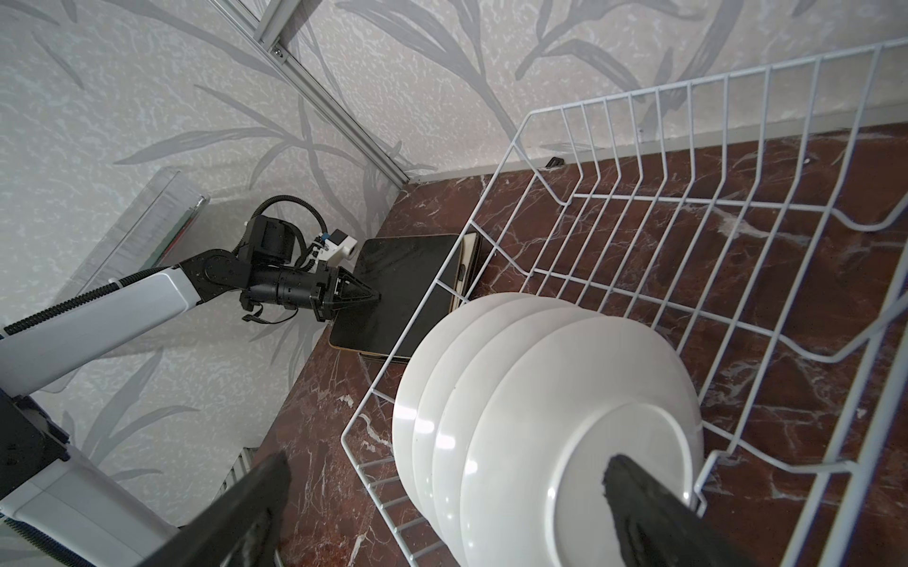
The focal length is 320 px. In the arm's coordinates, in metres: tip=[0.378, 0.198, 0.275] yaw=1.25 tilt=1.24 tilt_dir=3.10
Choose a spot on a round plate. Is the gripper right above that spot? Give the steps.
Round plate: at (572, 379)
Spot straight below the gripper: (565, 503)
Gap right in the picture ≈ 0.019 m
Gap up in the picture ≈ 0.053 m
Picture right, in the arm's axes = (cos(yaw), sin(yaw)) = (cos(1.25), sin(1.25)) = (0.315, 0.949)
Picture up, in the arm's axes = (-sin(yaw), cos(yaw)) = (-0.949, 0.315)
Move = gap right × picture right + gap up × picture up = 0.019 × (0.315, 0.949) + 0.053 × (-0.949, 0.315) = (-0.044, 0.035) m
New position = tip + move = (0.378, 0.198) + (-0.044, 0.035) = (0.334, 0.233) m
Distance to move = √((-0.044)² + 0.035²) = 0.056 m
Lined up (within 0.02 m)? 0.056 ≥ 0.02, so no
